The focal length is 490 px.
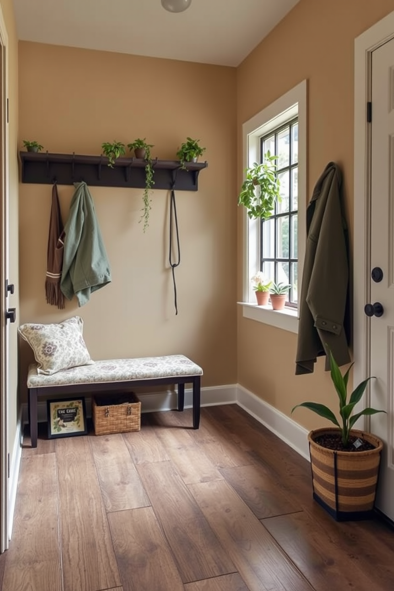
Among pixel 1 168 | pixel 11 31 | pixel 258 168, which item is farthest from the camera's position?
pixel 258 168

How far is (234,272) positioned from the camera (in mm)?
3947

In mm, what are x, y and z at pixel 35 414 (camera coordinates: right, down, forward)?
(-1004, 737, 3072)

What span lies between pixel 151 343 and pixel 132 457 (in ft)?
3.40

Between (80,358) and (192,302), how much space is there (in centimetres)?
98

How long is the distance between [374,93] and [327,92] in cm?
44

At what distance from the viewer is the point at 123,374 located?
3211 mm

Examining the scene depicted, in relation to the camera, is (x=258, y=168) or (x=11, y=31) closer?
(x=11, y=31)

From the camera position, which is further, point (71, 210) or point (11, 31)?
point (71, 210)

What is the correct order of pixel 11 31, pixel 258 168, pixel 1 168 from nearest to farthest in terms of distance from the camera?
pixel 1 168 < pixel 11 31 < pixel 258 168

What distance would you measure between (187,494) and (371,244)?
4.91ft

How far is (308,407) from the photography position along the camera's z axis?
2293 mm

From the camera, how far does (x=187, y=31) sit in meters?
3.26

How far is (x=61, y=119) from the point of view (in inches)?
137

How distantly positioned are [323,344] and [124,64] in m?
2.54

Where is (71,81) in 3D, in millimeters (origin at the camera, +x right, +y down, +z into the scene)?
(-883, -1511, 3482)

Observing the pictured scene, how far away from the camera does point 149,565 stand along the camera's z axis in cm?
187

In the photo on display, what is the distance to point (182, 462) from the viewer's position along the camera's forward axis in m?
2.84

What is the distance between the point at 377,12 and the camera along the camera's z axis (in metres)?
2.19

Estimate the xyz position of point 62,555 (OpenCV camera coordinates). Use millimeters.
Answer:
(-529, 1021, 1937)

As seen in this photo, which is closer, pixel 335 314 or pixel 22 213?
pixel 335 314

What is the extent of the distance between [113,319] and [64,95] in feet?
5.33

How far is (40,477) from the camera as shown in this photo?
2.64 meters
